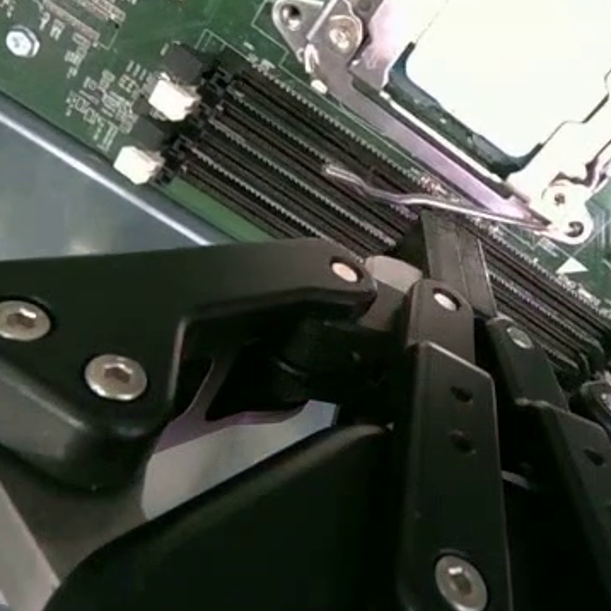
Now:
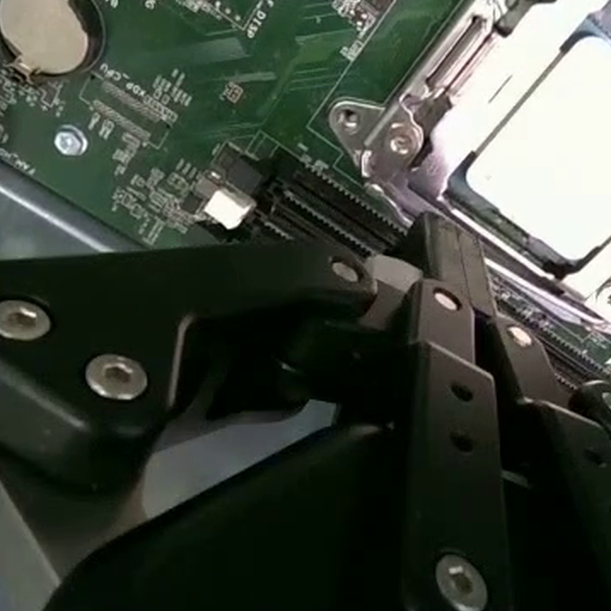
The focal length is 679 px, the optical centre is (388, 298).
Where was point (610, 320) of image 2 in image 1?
[557, 224]
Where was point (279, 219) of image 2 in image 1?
[226, 118]
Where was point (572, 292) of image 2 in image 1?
[518, 195]
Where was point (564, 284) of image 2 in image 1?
[509, 185]
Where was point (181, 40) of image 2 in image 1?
out of view
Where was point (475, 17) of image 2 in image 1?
out of view
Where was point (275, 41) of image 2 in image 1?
out of view
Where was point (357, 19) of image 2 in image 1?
out of view
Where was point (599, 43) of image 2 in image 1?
out of view
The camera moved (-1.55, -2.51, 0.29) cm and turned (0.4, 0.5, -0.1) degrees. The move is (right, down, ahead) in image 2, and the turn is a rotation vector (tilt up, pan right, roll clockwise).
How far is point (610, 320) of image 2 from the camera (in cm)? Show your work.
Same point in image 1: (557, 224)
Lens distortion: small
Corrected for the turn = (557, 224) rotated by (-0.4, -0.5, 0.1) degrees = (551, 229)
Shift in y = 229 - 320 = -91 px
Pixels from centre = 229 - 298 = -69 px
Depth = (focal length × move down - pixels from centre × move ahead) / shift = (679 × (-2.51) - (-69) × 0.29) / (-91) = (-1704.29 - (-20.01)) / (-91) = -1684.28 / (-91) = 18.5 cm
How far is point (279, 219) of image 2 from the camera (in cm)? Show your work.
Same point in image 1: (226, 118)
Lens distortion: small
Corrected for the turn = (226, 118) rotated by (-0.4, -0.5, 0.1) degrees = (220, 122)
Shift in y = 122 - 219 = -97 px
Pixels from centre = 122 - 298 = -176 px
Depth = (focal length × move down - pixels from centre × move ahead) / shift = (679 × (-2.51) - (-176) × 0.29) / (-97) = (-1704.29 - (-51.04)) / (-97) = -1653.25 / (-97) = 17.0 cm
